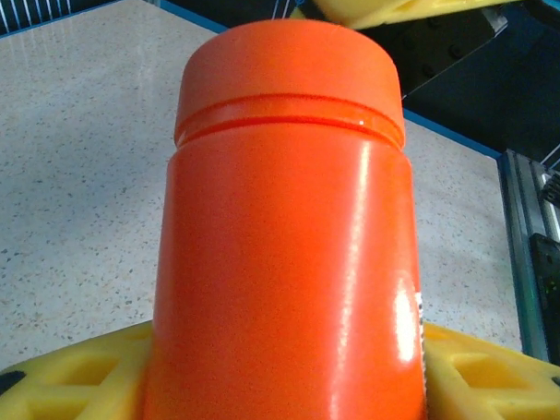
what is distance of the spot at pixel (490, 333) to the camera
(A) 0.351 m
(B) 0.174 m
(A) 0.351 m
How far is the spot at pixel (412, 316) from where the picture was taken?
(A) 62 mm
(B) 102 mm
(A) 62 mm
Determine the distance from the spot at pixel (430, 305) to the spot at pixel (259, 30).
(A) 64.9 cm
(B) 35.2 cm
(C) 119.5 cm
(B) 35.2 cm
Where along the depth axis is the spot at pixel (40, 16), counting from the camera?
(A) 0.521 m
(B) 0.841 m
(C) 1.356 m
(A) 0.521 m
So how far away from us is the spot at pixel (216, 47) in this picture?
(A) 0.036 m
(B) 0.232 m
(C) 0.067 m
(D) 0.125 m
(C) 0.067 m
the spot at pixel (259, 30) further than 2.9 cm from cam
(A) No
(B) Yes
(B) Yes
